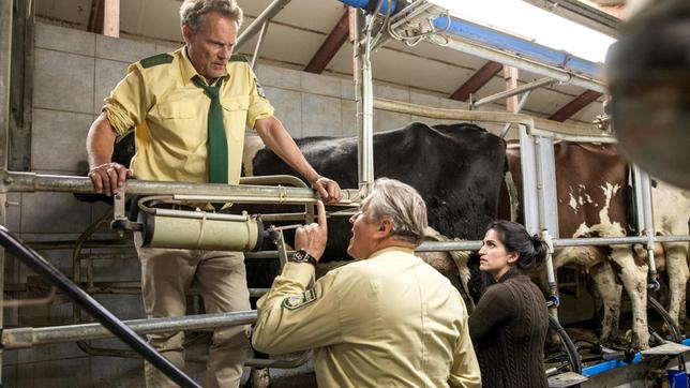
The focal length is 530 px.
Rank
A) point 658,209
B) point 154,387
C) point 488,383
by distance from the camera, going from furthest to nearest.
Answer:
point 658,209 → point 488,383 → point 154,387

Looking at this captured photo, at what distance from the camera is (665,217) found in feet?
16.3

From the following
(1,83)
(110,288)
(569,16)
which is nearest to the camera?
(1,83)

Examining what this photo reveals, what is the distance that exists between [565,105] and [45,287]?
281 inches

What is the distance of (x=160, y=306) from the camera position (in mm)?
1807

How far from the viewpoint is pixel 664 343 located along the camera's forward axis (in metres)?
3.98

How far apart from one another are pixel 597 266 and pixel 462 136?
191 cm

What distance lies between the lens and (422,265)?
1528 millimetres

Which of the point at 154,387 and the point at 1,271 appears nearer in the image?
the point at 1,271

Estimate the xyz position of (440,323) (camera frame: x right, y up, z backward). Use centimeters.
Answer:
(27, -36, -147)

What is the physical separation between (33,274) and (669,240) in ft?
15.4

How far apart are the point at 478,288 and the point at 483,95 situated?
4.10m

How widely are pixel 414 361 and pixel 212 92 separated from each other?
45.1 inches

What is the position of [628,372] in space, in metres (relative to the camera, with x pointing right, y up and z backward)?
(2.09, -1.32, -3.91)

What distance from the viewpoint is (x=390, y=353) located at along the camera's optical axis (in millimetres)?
1360

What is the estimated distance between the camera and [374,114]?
5844 millimetres

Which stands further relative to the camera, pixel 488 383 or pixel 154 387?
pixel 488 383

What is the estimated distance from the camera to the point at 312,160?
13.4 ft

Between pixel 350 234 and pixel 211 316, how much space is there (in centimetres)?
233

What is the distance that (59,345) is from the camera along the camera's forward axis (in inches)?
155

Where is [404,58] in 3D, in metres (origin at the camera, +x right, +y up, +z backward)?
(0.70, 1.59, -6.21)

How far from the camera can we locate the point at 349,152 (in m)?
4.03

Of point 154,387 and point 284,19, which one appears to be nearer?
point 154,387
